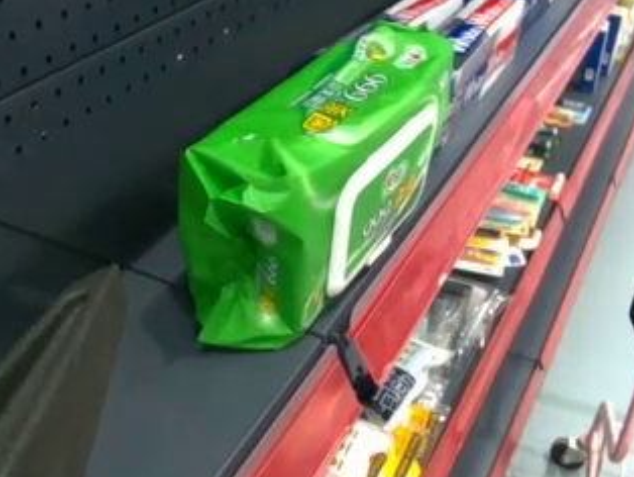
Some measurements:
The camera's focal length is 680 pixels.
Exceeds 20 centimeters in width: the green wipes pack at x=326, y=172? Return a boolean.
false

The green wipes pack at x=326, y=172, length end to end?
21.0 centimeters

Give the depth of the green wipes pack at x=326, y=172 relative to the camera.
29.9 centimeters

